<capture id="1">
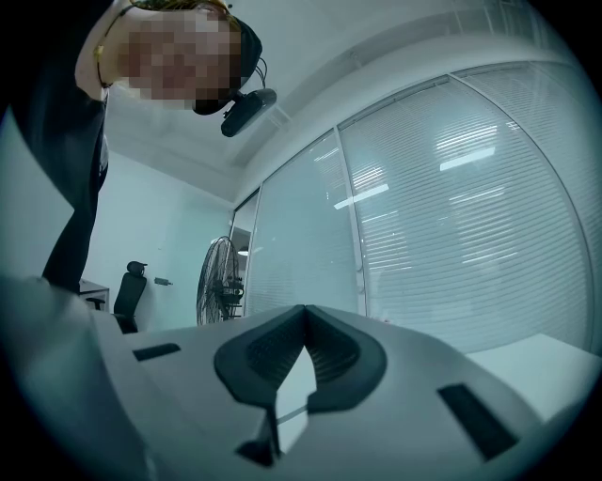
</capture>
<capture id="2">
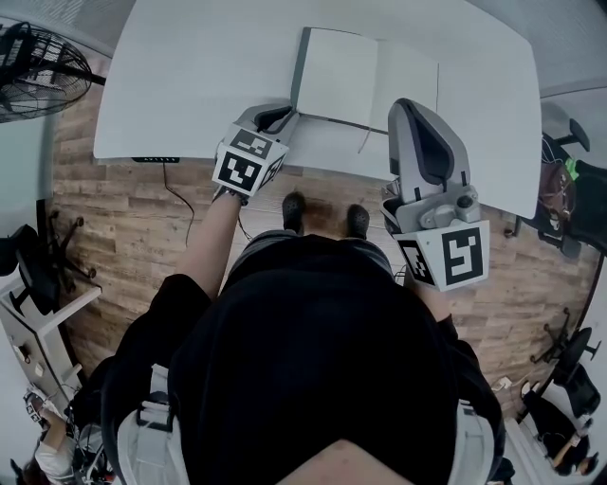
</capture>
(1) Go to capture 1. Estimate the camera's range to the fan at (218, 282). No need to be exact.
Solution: 80 cm
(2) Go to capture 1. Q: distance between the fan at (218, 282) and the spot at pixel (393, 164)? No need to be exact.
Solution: 121 cm
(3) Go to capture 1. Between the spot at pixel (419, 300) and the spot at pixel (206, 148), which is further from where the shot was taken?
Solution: The spot at pixel (206, 148)
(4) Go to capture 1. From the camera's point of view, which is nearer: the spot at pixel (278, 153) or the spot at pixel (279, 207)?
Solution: The spot at pixel (279, 207)
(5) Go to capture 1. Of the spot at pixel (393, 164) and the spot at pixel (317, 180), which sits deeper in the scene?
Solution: The spot at pixel (317, 180)
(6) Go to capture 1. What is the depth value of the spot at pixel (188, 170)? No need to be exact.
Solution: 176 cm
